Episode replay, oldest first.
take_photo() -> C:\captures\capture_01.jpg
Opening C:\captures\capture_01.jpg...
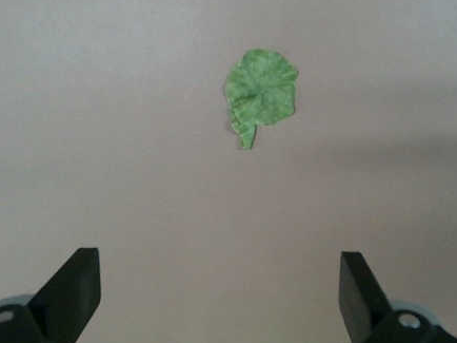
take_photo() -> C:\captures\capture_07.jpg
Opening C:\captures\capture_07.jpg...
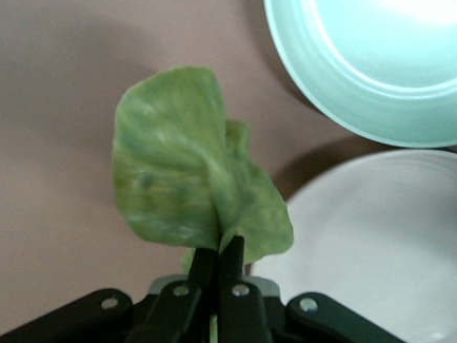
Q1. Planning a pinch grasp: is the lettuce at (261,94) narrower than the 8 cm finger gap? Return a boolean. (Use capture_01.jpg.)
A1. False

